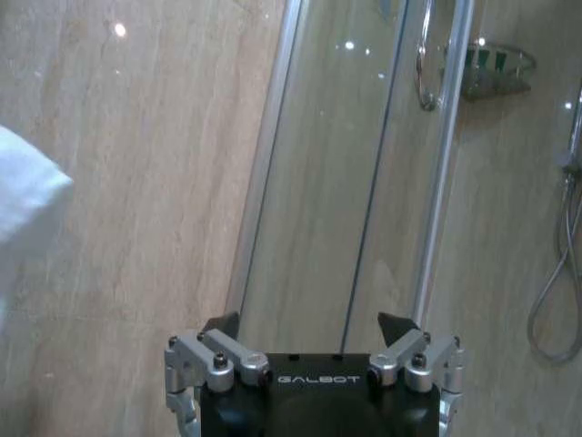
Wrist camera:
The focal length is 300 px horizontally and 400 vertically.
Input: Which of point (205,367) and point (19,344) is at the greater distance from the camera?
Output: point (19,344)
Input: i need the depth for point (504,382)
Answer in mm. Just the number.
Output: 945
Input: From the viewpoint of this shot, is point (491,127) under 800 mm away?
Output: no
Input: Distance of point (491,259) from the lens? Answer in mm. Just the number.
Output: 1042
